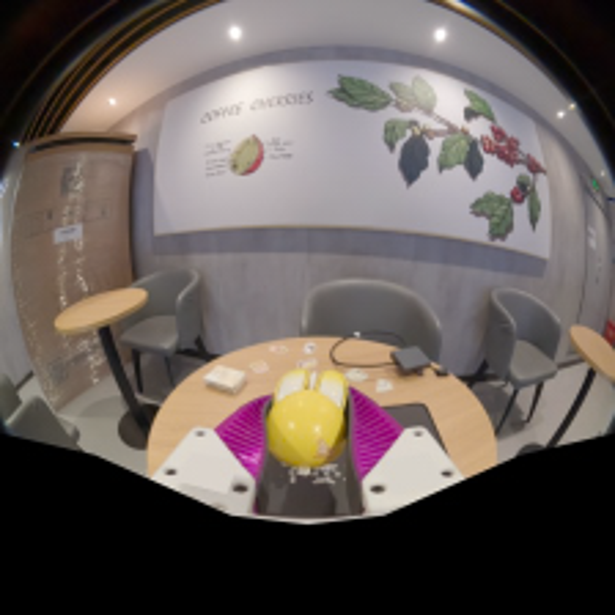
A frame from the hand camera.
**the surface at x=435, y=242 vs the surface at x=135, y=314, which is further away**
surface at x=135, y=314

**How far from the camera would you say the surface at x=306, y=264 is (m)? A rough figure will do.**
1.4

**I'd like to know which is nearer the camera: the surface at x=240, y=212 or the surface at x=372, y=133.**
surface at x=372, y=133

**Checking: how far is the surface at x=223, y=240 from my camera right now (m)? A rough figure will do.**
1.5

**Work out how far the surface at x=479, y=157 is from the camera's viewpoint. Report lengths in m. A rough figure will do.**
0.9

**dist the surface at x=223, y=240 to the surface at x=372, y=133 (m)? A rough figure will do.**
1.1

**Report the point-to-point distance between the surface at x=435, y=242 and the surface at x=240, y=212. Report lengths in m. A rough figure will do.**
1.2

